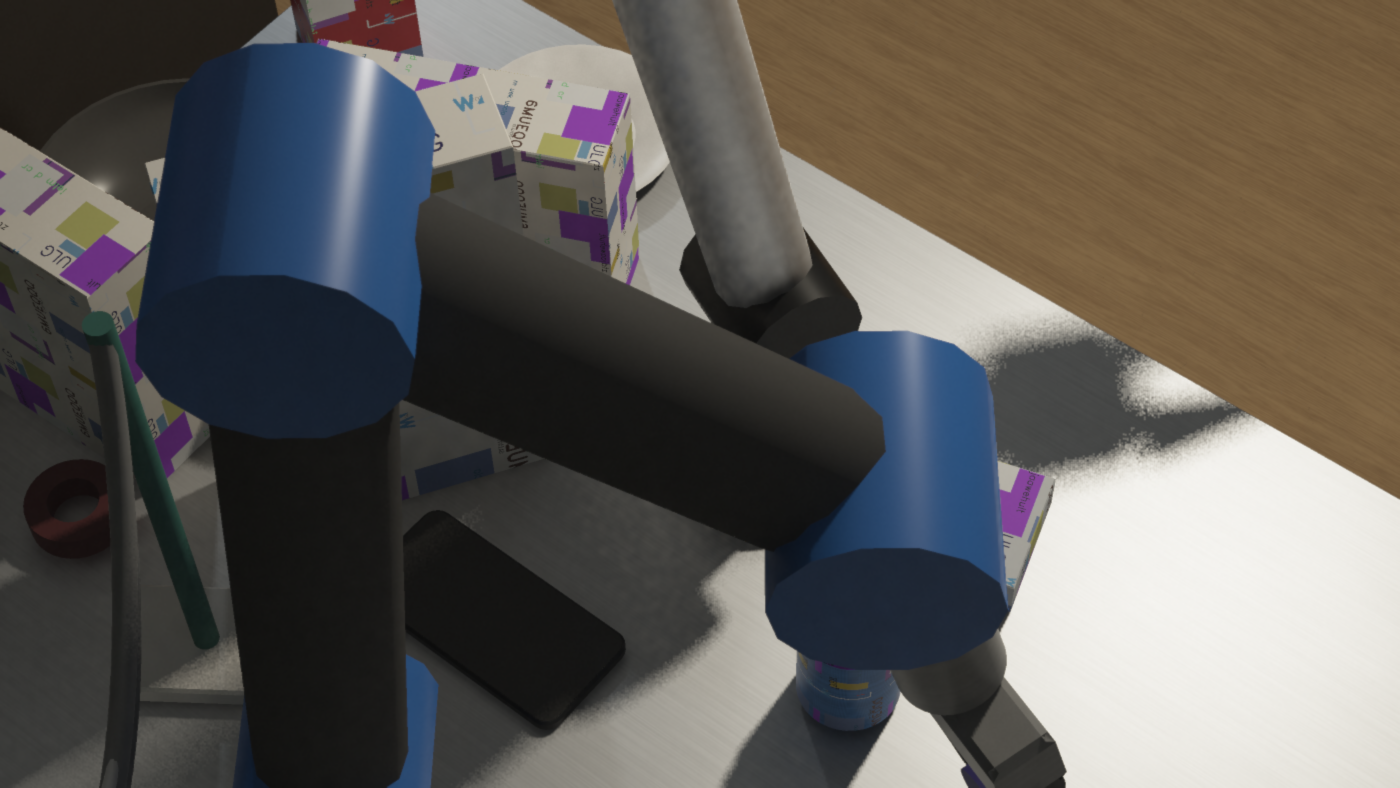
[request] Depth reading at pixel (899, 255)?
[reply] 1.68 m
[request] How far is pixel (130, 470) located from pixel (588, 671)?
[reply] 0.32 m
[request] Determine the additional camera distance of the phone @ (502, 622) over pixel (130, 470).
[reply] 0.21 m
[request] Looking at this photo, is pixel (28, 99) farther from the camera than pixel (588, 671)?
[reply] yes
